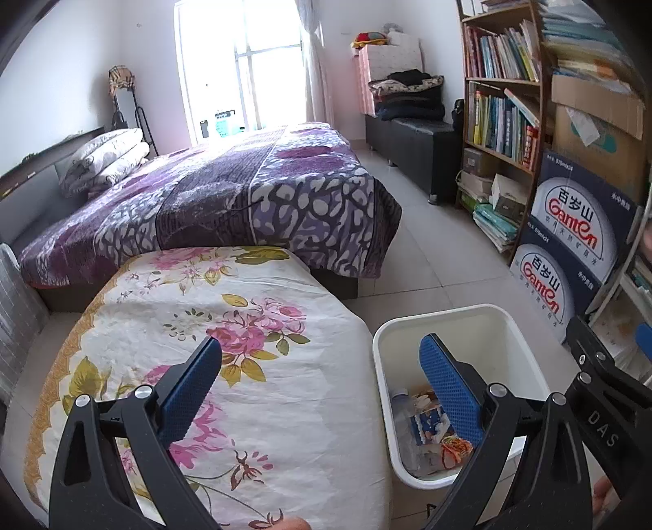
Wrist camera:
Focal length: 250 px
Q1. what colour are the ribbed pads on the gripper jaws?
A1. the ribbed pads are blue.

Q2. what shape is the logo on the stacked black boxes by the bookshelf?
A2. round

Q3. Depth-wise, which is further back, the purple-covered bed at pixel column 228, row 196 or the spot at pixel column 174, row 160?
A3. The spot at pixel column 174, row 160 lies farther out.

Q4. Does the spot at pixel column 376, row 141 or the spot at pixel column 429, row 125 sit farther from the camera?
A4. The spot at pixel column 376, row 141 is further.

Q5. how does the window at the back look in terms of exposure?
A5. very bright and overexposed

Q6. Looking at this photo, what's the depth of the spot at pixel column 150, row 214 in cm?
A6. The spot at pixel column 150, row 214 sits about 54 cm away.

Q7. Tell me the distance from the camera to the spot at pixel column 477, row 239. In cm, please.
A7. Its depth is about 91 cm.

